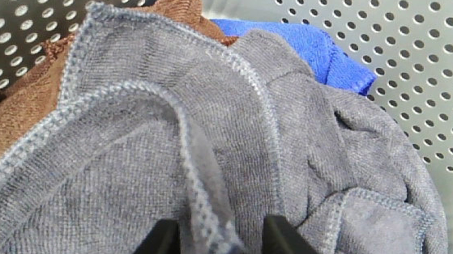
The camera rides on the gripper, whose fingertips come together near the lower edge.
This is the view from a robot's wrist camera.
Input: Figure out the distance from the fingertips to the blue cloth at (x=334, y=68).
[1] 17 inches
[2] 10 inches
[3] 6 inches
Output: 3
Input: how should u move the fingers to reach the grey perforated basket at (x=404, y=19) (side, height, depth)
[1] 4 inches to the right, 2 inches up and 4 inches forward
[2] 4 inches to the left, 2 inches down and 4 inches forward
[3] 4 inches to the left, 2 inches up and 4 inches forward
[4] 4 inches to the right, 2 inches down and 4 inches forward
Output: 1
